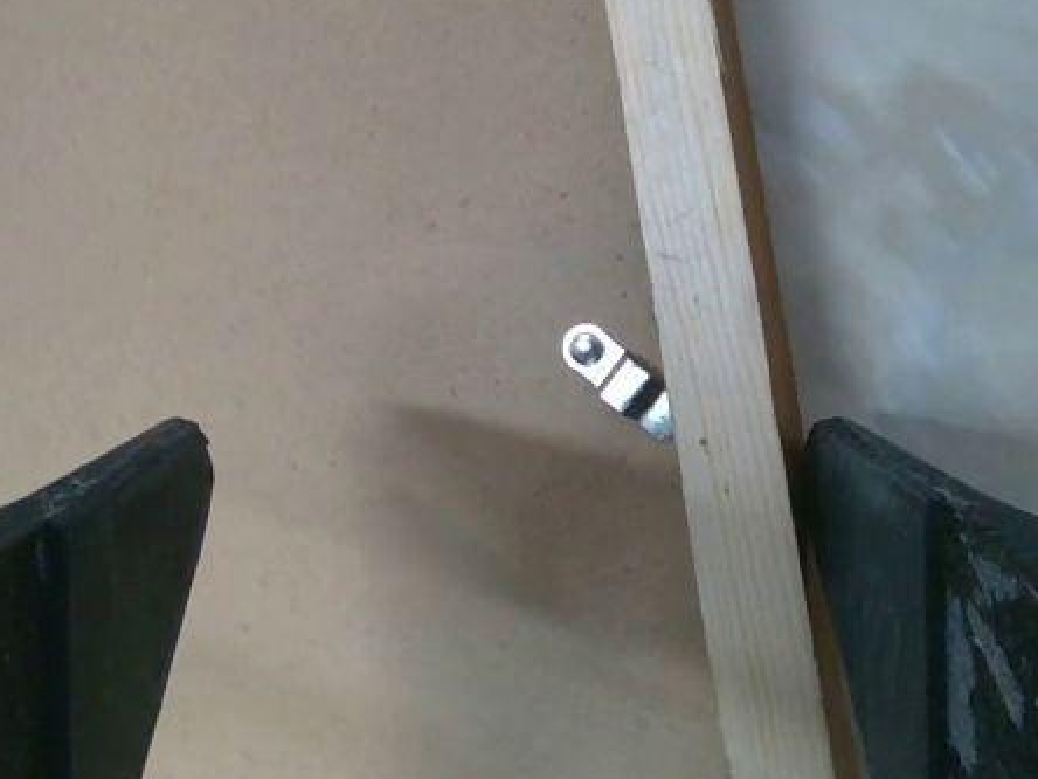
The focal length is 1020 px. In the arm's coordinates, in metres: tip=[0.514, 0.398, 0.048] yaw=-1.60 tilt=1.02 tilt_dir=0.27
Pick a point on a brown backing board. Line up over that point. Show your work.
Brown backing board: pixel (183, 162)
Where the gripper would land: (551, 437)
Offset right in the picture ≈ -0.075 m
Offset up in the picture ≈ 0.052 m
Picture right, in the arm's axes = (cos(yaw), sin(yaw)) = (cos(-1.60), sin(-1.60)) = (-0.029, -1.000)
Picture up, in the arm's axes = (-sin(yaw), cos(yaw)) = (1.000, -0.029)
Move = offset right × picture right + offset up × picture up = -0.075 × (-0.029, -1.000) + 0.052 × (1.000, -0.029) = (0.054, 0.073) m
Goal = tip + move = (0.514, 0.398) + (0.054, 0.073) = (0.568, 0.471) m
Distance to move = √(0.054² + 0.073²) = 0.091 m
Lined up to begin with (within 0.02 m)? 0.091 ≥ 0.02, so no
